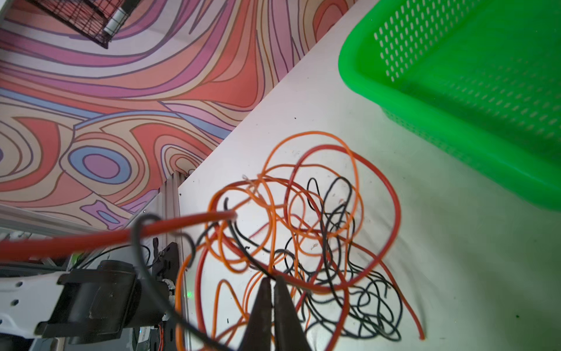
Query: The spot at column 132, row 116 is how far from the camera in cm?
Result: 44.0 cm
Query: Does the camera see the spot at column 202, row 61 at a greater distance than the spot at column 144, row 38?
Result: Yes
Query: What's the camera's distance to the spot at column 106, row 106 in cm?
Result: 40.9 cm
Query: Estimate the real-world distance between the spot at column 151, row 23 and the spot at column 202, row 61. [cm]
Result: 10.2 cm
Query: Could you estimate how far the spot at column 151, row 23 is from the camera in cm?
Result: 36.3 cm
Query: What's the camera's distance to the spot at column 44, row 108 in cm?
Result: 37.3 cm
